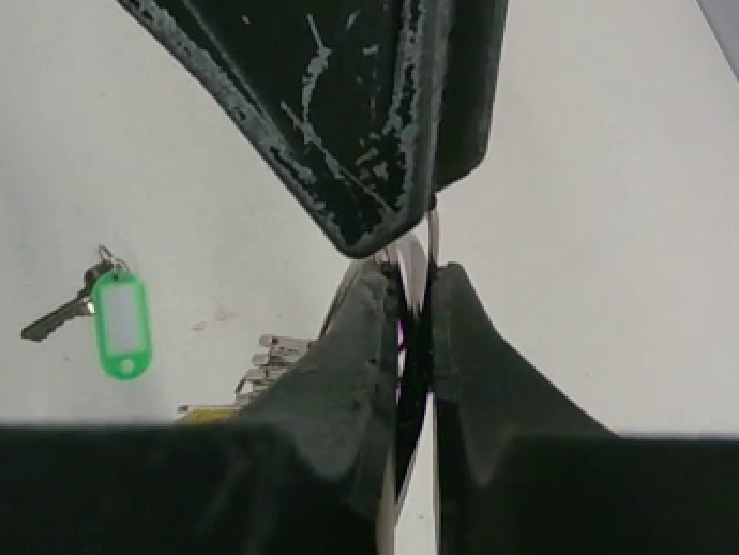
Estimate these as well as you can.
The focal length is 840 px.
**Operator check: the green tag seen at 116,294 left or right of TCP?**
Left

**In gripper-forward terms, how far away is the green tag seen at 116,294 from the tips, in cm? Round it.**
11 cm

